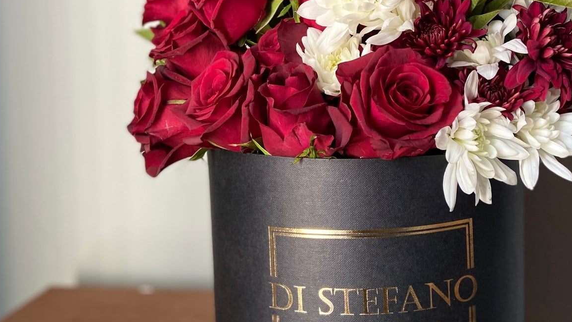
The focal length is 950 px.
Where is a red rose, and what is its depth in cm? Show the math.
Location: (396, 103)
Opposite edges: (341, 97), (461, 110)
Size in the image = sqrt((461 - 341)^2 + (110 - 97)^2) = 121 px
Actual size: about 6.6 cm
Distance = focal length * actual size / size in the image = 950 * 6.6 / 121 = 51.8 cm
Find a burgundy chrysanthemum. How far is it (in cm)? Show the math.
Location: (546, 53)
Opposite edges: (544, 6), (545, 97)
Size in the image = sqrt((545 - 544)^2 + (97 - 6)^2) = 91 px
Actual size: about 5.1 cm
Distance = focal length * actual size / size in the image = 950 * 5.1 / 91 = 53.2 cm
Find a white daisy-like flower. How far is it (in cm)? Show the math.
Location: (477, 149)
Opposite edges: (475, 72), (475, 203)
Size in the image = 203 - 72 = 131 px
Actual size: about 7.3 cm
Distance = focal length * actual size / size in the image = 950 * 7.3 / 131 = 52.9 cm
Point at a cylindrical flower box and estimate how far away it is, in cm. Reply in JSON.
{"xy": [366, 314], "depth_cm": 55.4}
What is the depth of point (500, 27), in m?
0.545
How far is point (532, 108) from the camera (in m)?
0.540
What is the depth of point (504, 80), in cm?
53.8
